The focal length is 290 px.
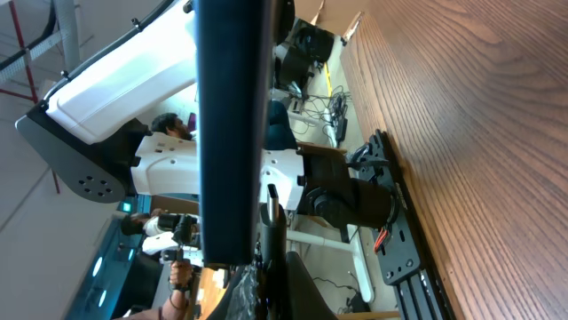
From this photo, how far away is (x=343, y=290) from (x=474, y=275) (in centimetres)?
195.6

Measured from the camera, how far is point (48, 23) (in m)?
3.707

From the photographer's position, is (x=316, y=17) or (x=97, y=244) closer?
(x=316, y=17)

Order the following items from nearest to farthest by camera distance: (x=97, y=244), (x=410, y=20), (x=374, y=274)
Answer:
(x=410, y=20)
(x=374, y=274)
(x=97, y=244)

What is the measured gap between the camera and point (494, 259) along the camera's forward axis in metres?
0.276

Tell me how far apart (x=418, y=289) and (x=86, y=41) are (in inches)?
208.16

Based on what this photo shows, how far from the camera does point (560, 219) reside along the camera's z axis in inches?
9.38

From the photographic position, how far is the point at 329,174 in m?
0.354

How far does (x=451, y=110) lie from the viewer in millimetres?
383

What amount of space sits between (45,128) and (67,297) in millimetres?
5259

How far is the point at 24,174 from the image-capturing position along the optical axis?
154.00 inches

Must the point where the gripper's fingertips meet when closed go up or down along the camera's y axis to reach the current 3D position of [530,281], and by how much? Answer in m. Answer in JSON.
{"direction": "down", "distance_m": 0.070}

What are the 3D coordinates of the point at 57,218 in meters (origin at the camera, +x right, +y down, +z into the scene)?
(-3.331, 0.886, 4.232)

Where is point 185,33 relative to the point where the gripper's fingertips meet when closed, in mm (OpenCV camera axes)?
(-73, -130, 123)

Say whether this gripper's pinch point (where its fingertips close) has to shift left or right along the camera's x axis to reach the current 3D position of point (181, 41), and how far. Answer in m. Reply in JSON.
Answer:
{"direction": "left", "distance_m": 0.077}

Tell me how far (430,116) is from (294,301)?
0.425m

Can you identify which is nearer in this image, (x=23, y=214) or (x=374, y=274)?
(x=374, y=274)

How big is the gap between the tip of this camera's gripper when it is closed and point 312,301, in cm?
3.4

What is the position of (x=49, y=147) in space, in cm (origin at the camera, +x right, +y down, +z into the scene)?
(-22.7, -1.1, 27.8)

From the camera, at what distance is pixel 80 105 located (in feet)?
0.856

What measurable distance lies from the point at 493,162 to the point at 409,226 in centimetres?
12.0

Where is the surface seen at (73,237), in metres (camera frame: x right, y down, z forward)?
(-3.183, 1.210, 4.356)

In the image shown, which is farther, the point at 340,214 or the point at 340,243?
the point at 340,243

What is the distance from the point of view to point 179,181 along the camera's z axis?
34.2 centimetres

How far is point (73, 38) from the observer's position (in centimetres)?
390.8

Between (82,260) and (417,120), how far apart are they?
213.46 inches

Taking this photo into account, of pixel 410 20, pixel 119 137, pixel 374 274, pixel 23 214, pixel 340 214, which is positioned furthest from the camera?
pixel 23 214
